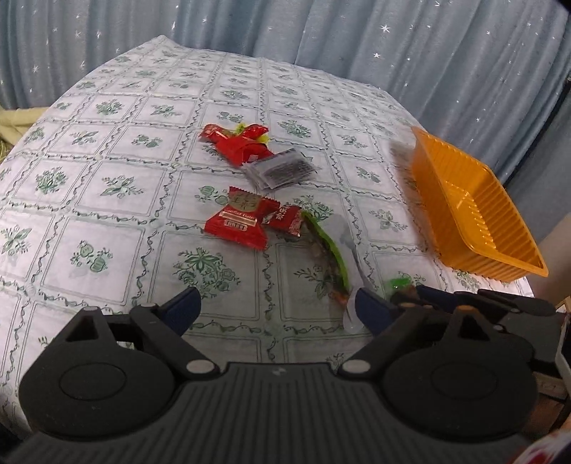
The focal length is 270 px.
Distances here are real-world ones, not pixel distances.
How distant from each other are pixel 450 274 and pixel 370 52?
0.759 meters

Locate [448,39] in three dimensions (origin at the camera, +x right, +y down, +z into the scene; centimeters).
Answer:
(63.0, -69.2, 64.8)

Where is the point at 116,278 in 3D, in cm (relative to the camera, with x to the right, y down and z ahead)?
(-12.6, 4.1, 17.8)

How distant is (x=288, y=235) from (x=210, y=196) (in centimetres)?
8.8

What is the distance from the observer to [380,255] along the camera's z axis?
0.864ft

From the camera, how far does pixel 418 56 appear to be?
2.410 ft

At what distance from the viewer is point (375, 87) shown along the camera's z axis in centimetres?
75.9

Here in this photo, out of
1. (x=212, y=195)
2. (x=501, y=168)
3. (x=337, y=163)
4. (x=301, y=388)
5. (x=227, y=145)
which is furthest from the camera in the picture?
(x=501, y=168)

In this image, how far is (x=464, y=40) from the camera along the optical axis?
0.621 metres

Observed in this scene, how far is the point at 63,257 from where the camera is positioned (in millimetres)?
172

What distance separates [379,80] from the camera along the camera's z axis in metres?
0.758

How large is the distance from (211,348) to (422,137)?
1.432 feet

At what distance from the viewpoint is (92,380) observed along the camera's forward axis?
0.149 ft

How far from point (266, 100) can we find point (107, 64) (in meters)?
0.408

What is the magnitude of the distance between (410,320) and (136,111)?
41.6 centimetres

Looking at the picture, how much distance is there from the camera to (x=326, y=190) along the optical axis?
31.4 cm

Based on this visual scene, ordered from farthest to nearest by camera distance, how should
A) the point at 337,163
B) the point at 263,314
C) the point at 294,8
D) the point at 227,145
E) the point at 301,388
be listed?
1. the point at 294,8
2. the point at 337,163
3. the point at 227,145
4. the point at 263,314
5. the point at 301,388

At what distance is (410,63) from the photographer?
2.480ft

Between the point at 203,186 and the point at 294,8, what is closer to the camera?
the point at 203,186

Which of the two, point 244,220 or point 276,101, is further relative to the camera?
point 276,101

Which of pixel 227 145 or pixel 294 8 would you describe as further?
pixel 294 8

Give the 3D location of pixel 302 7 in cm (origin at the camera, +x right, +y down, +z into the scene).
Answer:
(6.9, -62.7, 57.4)

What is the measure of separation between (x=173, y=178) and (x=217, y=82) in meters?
0.304
